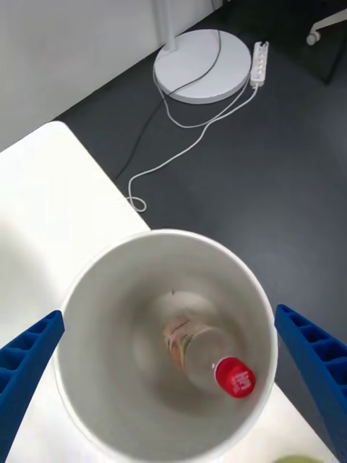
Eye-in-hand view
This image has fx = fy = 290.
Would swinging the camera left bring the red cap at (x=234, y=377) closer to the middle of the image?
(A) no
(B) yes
A
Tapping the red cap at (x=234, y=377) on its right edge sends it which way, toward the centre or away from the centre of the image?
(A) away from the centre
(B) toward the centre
B
